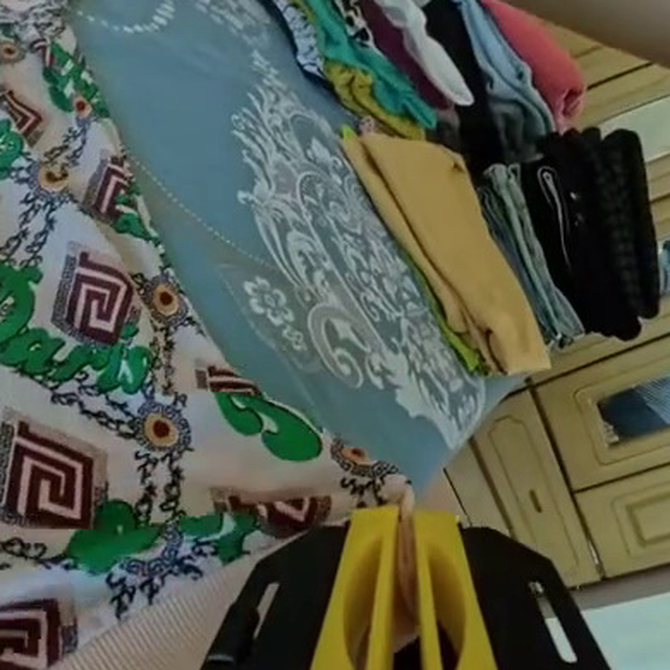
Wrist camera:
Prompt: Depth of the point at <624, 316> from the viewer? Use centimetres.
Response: 84.5 centimetres

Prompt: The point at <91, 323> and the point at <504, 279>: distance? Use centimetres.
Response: 64.0 centimetres

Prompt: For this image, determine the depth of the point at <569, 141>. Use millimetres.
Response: 861 millimetres

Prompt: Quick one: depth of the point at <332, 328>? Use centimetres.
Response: 38.3 centimetres

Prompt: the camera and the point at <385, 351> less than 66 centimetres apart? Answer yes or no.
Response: yes

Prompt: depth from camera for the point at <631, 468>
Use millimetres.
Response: 1334 millimetres

